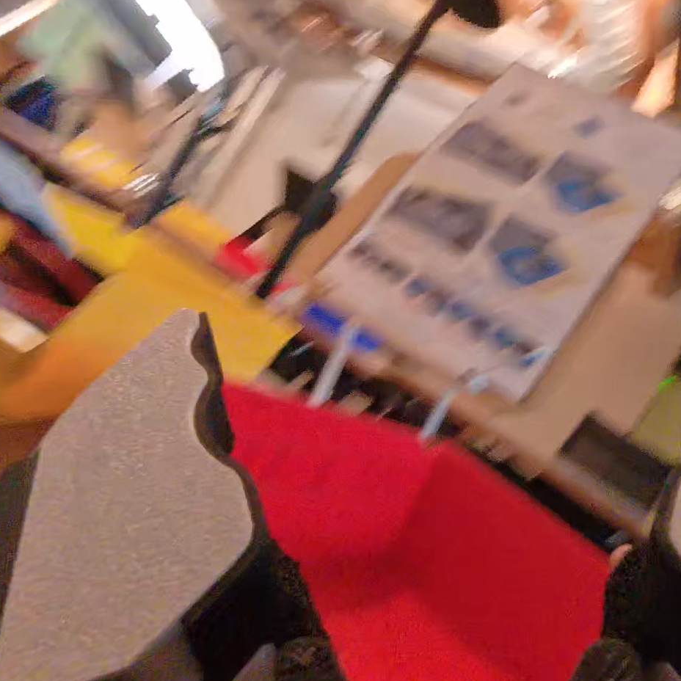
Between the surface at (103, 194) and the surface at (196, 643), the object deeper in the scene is the surface at (103, 194).
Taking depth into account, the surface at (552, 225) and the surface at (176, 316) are 0.602 m apart.
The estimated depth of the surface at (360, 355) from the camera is 2.047 m.
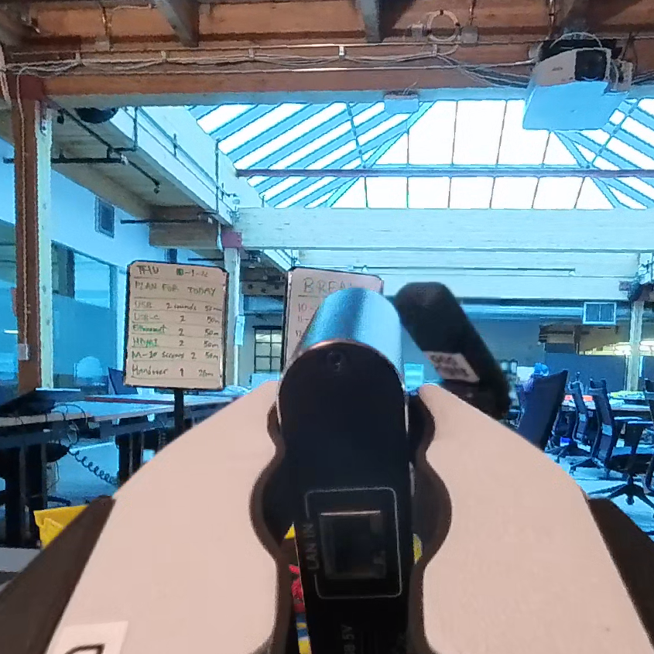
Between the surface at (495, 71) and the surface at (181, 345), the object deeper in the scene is the surface at (495, 71).
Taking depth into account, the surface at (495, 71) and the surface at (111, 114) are 2.926 m apart.
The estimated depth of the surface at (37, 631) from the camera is 0.070 m.
